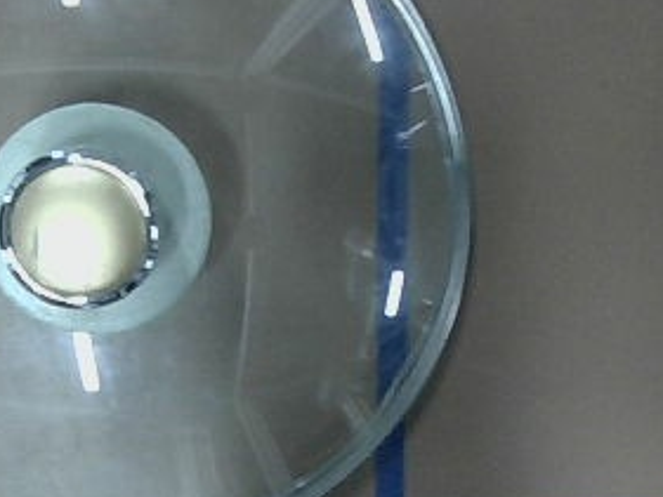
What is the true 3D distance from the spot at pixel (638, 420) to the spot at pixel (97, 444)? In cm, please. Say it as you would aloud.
nineteen centimetres
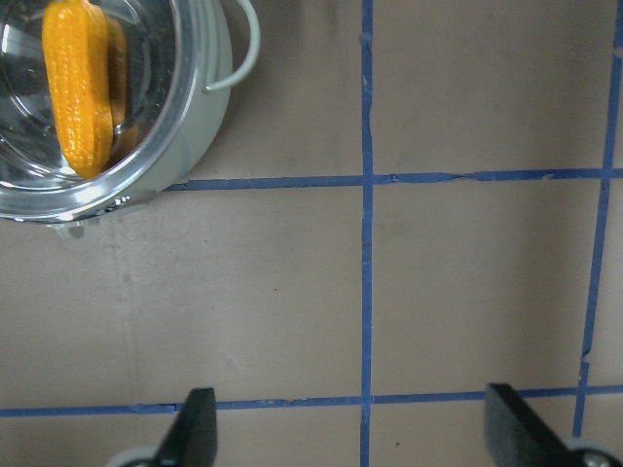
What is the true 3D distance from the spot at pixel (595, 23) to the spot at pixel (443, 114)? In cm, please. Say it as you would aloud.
sixteen centimetres
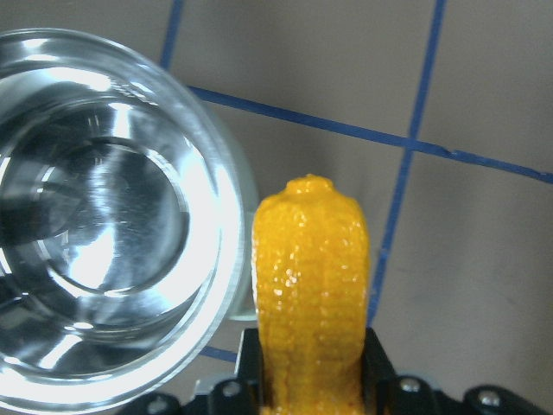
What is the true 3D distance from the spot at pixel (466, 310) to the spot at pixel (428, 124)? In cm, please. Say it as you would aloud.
eighteen centimetres
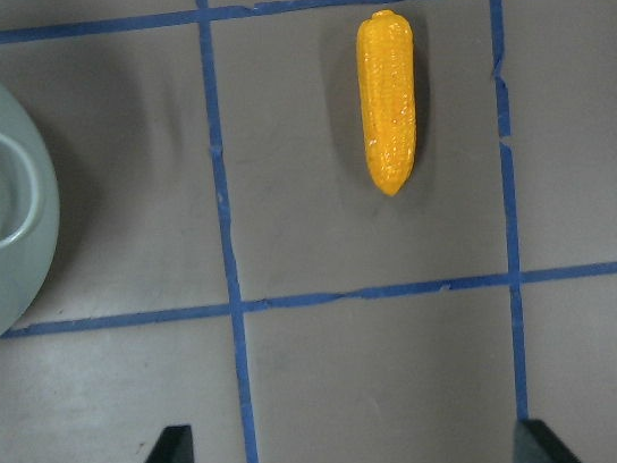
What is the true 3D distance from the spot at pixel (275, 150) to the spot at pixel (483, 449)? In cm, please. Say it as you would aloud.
thirty-one centimetres
